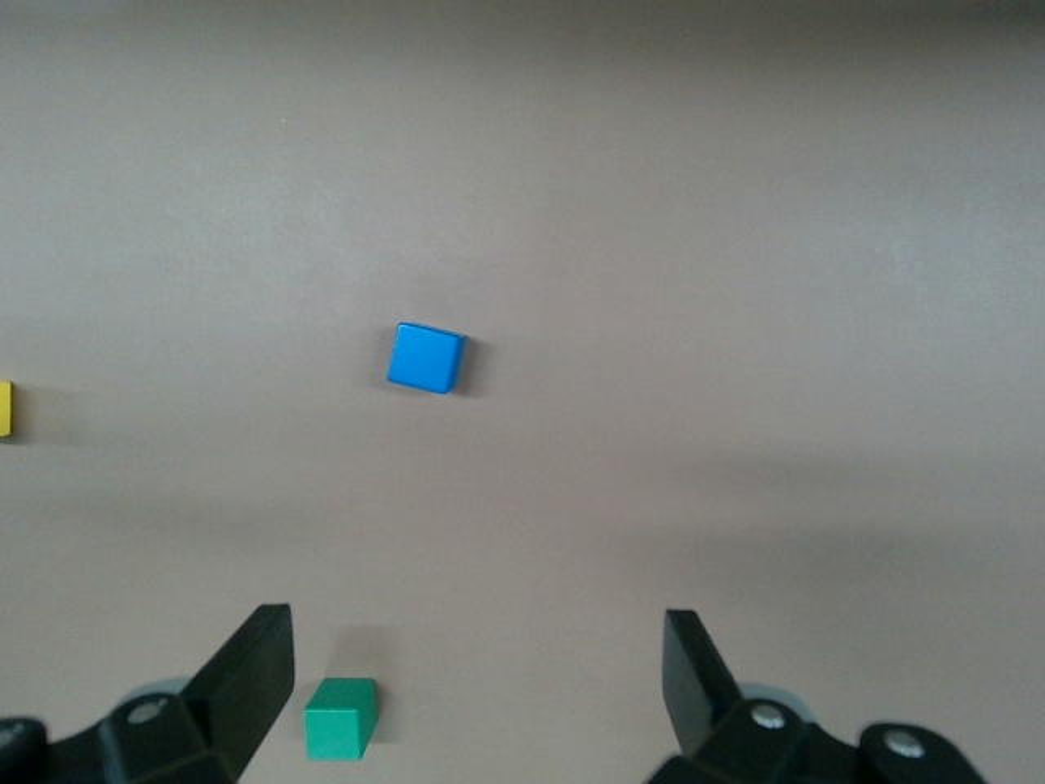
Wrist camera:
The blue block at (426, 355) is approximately 5 centimetres in width.
